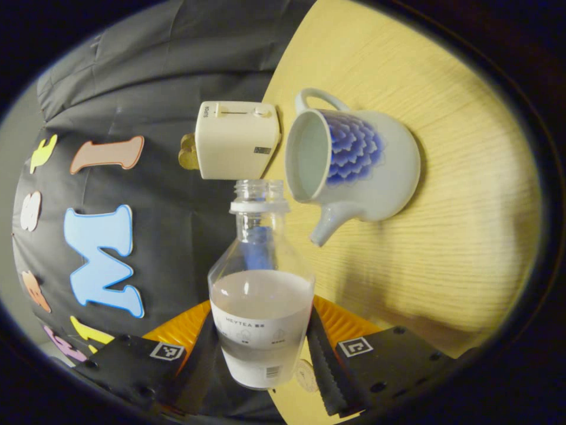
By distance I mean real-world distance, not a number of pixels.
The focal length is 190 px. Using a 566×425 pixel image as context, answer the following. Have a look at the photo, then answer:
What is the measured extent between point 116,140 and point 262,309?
2.373ft

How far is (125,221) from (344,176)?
0.568 meters

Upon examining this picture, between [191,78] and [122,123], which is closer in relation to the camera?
[122,123]

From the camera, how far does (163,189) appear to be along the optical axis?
0.454 meters

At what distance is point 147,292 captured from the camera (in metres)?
0.390

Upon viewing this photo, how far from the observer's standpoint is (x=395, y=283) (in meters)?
0.121

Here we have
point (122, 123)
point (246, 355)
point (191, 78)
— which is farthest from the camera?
point (191, 78)

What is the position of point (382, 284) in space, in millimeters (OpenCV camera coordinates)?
(87, 68, 134)

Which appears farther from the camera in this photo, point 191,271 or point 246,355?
point 191,271

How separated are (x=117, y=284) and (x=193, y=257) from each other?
11.07 inches

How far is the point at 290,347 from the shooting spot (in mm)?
87

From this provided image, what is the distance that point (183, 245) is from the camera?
45.4 cm

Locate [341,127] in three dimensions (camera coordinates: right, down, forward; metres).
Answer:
(0.033, -0.052, 0.090)

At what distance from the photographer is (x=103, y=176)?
38.3cm

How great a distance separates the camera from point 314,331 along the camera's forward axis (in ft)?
0.286

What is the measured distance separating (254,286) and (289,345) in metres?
0.052

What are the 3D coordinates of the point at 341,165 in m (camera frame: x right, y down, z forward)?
(0.031, -0.027, 0.092)

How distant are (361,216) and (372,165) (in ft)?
0.131

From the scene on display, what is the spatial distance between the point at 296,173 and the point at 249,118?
0.755 ft

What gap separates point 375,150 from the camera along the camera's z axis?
0.307 feet

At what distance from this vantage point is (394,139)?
3.72 inches

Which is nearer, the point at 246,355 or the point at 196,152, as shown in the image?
the point at 246,355

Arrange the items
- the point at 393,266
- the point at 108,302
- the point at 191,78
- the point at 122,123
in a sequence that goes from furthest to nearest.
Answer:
the point at 191,78, the point at 122,123, the point at 108,302, the point at 393,266
